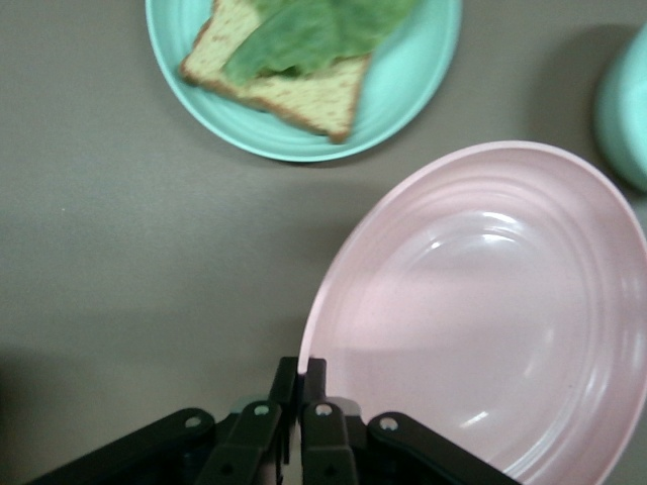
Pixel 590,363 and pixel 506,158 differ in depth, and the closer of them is pixel 506,158.
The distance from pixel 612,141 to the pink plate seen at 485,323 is 15.4 centimeters.
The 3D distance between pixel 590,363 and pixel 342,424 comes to 17.1 centimeters.
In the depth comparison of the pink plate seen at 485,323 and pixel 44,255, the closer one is the pink plate seen at 485,323.
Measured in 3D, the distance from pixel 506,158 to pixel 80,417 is 33.7 centimeters.
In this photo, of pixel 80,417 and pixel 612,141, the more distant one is pixel 80,417.
